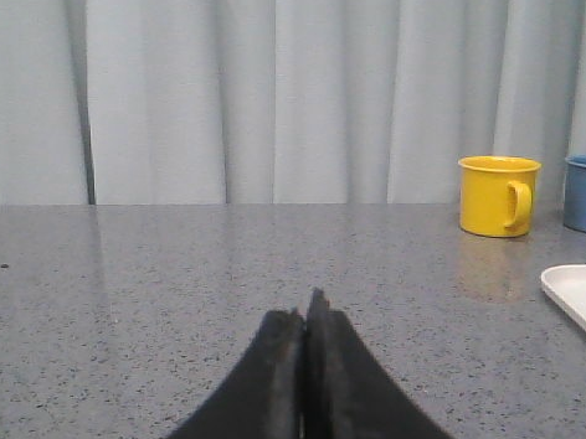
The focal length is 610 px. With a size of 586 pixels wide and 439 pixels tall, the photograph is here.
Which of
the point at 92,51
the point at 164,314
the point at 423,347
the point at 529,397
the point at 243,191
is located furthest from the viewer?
the point at 243,191

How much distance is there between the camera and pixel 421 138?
698 mm

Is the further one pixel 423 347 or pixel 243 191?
pixel 243 191

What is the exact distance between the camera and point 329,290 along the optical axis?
0.460 m

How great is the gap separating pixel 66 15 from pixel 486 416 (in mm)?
606

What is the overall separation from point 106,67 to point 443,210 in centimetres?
40.9

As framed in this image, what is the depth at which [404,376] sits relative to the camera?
0.336 m

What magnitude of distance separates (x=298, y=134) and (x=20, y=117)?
31.3cm

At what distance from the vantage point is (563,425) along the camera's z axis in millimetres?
290

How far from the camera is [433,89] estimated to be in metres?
0.682

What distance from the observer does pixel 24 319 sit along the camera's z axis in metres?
0.421

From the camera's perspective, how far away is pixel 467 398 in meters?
0.314

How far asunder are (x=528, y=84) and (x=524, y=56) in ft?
0.104

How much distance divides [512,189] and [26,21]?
53.5cm

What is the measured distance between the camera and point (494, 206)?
57.5 centimetres

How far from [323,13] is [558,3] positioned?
0.844 feet

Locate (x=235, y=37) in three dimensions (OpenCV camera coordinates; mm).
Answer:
(-65, -205, 686)

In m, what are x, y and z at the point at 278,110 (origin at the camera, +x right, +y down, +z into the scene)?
(-0.016, -0.124, 0.693)

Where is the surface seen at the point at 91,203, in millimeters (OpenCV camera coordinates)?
(-242, -19, 740)

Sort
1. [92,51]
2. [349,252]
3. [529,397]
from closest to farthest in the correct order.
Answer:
[529,397], [349,252], [92,51]

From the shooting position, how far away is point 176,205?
72.7cm

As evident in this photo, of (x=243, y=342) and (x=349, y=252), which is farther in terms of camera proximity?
(x=349, y=252)
